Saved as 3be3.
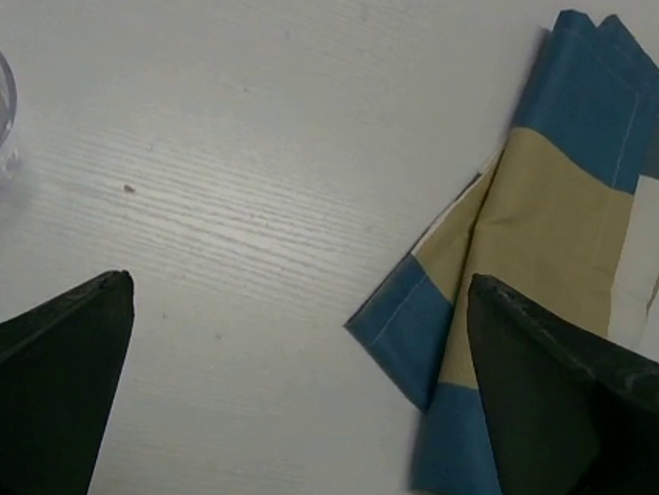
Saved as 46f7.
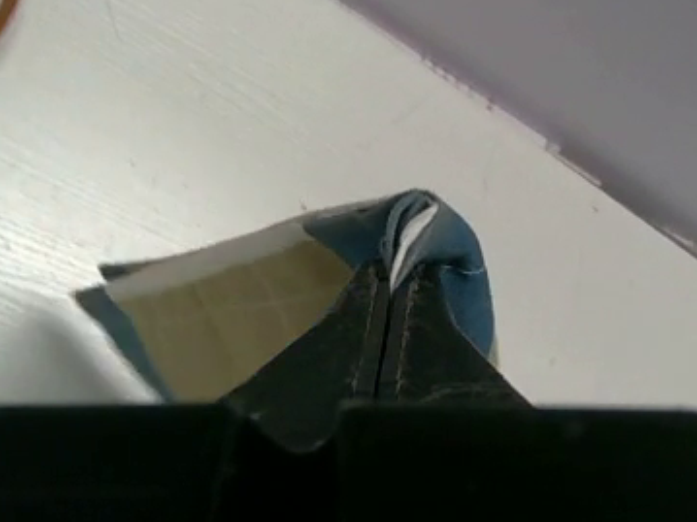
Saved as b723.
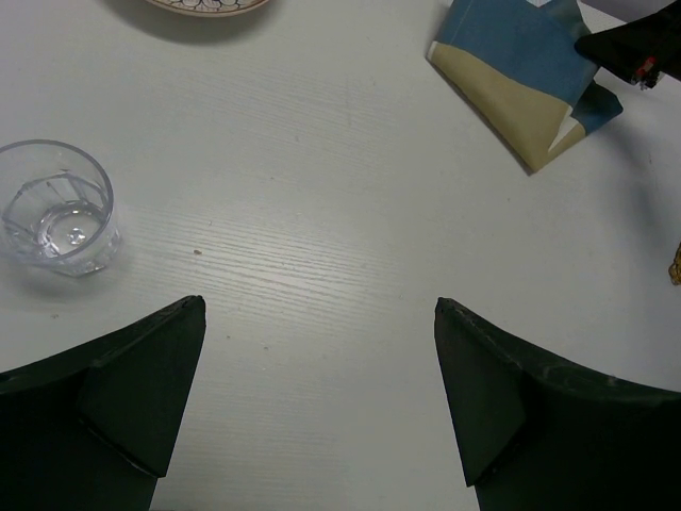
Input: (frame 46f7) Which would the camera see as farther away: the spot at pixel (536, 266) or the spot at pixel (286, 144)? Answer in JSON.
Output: {"result": "spot at pixel (536, 266)"}
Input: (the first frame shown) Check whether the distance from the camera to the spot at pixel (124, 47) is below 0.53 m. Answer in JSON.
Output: {"result": true}
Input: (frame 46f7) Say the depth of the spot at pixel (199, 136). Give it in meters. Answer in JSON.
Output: {"result_m": 0.547}
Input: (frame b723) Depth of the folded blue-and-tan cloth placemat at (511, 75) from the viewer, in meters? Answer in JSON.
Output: {"result_m": 0.500}
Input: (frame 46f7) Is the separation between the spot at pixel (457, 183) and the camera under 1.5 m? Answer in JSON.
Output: {"result": true}
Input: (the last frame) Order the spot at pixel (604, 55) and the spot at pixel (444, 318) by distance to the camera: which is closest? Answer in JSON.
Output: {"result": "spot at pixel (444, 318)"}
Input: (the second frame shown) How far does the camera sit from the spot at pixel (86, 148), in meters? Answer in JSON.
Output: {"result_m": 0.513}
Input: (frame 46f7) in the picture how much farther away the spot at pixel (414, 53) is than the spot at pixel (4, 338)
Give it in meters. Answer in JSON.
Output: {"result_m": 0.164}
